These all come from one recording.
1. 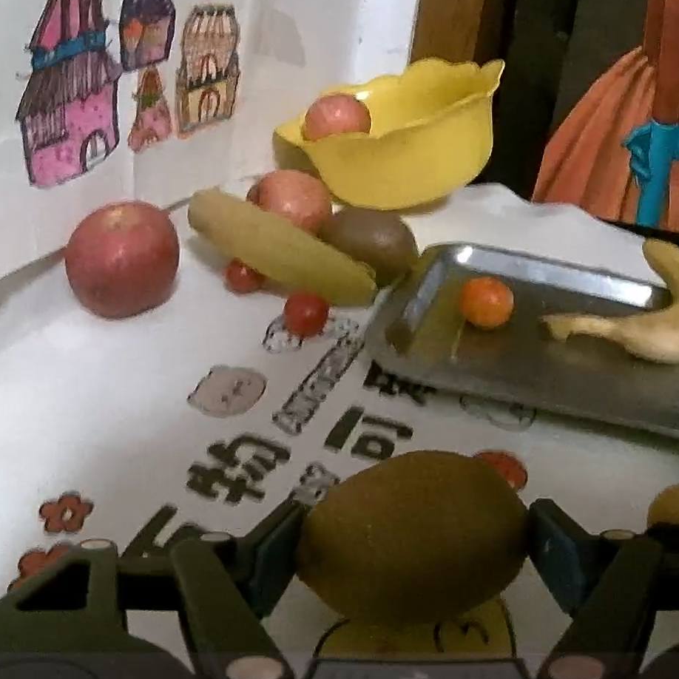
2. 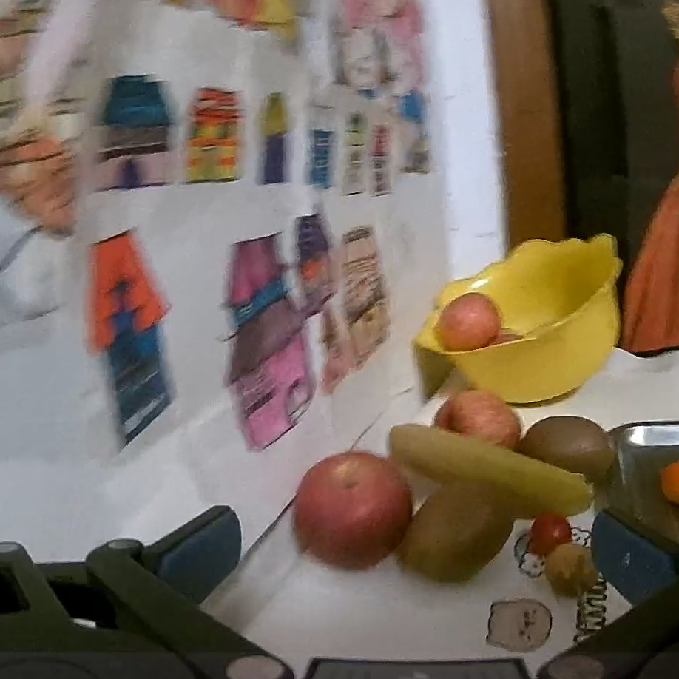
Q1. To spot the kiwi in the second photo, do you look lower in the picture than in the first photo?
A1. yes

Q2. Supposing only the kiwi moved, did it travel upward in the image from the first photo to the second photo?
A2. no

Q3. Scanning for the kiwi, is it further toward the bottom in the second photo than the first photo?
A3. yes

